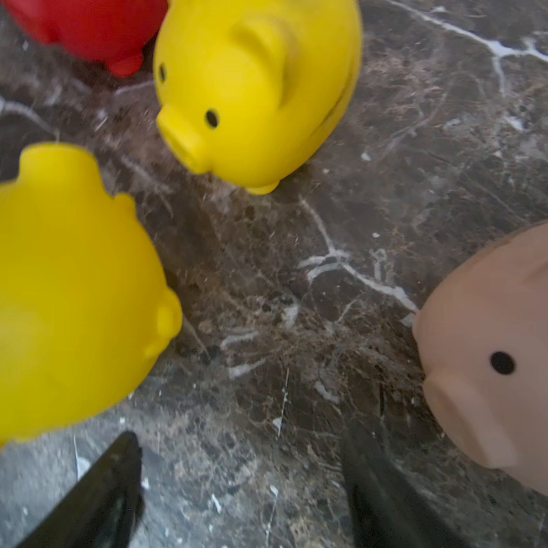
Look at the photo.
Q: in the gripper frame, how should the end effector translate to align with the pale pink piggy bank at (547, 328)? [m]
0.102m to the right; 0.027m up
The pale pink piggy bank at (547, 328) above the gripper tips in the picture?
Yes
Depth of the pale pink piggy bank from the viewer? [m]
Approx. 0.102m
